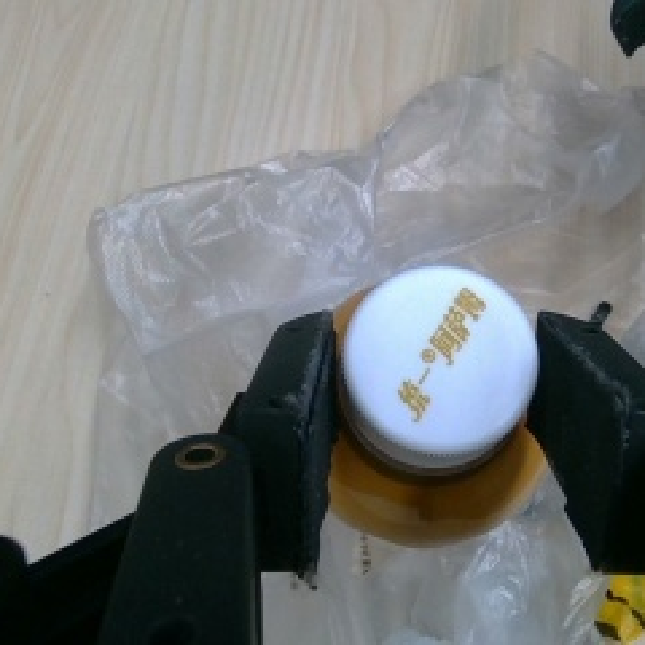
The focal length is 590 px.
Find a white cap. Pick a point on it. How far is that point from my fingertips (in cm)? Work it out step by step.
Where the fingertips would meet: at (434, 361), depth ≈ 11.4 cm
White cap: at (442, 350), depth ≈ 7.4 cm
Ahead = object depth - fingertip depth = 7.4 - 11.4 = -4.0 cm
Right of the fingertips ≈ -0.2 cm
Down from the fingertips ≈ -0.4 cm
Straight-line distance = sqrt(ahead^2 + right^2 + down^2) = sqrt((-4.0)^2 + (-0.2)^2 + (-0.4)^2) = 4.0 cm
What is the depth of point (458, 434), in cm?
7.1
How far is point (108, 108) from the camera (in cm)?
29.6
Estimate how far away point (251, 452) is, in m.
0.07
